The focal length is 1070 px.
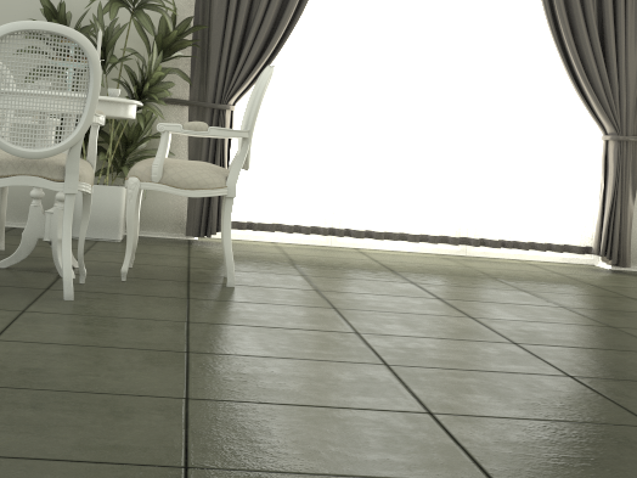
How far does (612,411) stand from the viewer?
9.87ft

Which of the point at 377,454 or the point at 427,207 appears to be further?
the point at 427,207

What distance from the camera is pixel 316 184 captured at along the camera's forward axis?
7.58 meters

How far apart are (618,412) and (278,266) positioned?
10.8 feet

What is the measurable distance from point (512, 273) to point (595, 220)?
1.21 m

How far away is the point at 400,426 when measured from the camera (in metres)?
2.63

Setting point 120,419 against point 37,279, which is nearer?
point 120,419

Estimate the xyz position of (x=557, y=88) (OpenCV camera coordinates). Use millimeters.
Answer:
(1696, -1073, 7647)

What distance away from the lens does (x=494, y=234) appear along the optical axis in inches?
302

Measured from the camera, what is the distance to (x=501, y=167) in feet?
25.1

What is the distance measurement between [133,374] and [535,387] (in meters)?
1.18

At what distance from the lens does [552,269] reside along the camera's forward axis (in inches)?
294

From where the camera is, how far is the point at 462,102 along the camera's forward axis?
7621 millimetres

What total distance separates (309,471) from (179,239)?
5.39 m

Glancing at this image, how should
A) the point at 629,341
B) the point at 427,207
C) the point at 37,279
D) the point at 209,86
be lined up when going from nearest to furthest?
the point at 629,341, the point at 37,279, the point at 209,86, the point at 427,207

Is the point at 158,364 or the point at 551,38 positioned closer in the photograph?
the point at 158,364

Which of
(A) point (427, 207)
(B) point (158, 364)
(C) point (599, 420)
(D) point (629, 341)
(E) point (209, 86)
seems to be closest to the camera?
(C) point (599, 420)

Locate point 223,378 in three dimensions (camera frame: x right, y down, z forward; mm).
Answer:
(-262, 378, 2988)

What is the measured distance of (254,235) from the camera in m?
7.81

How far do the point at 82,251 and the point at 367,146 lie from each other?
3243 mm

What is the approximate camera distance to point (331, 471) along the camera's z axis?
2207 millimetres

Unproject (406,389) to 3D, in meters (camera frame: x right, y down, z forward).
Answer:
(0.24, 0.41, 3.06)

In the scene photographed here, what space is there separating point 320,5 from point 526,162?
1848 mm
